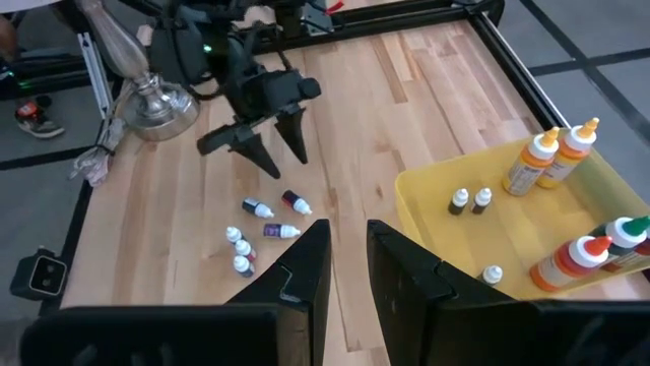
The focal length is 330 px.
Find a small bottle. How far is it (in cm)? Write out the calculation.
Pixel: (533, 162)
Edge pixels: (522, 151), (545, 170)
Span in the image = √((545 − 522)² + (170 − 151)²) = 30 px
True span ≈ 3.4 cm
Depth = focal length × true span ÷ span in the image = 330 × 3.4 ÷ 30 = 37.4 cm
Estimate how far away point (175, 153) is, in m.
0.555
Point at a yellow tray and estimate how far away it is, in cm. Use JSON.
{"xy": [509, 237], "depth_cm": 42.4}
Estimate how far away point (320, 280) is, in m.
0.068
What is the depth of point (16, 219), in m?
1.531
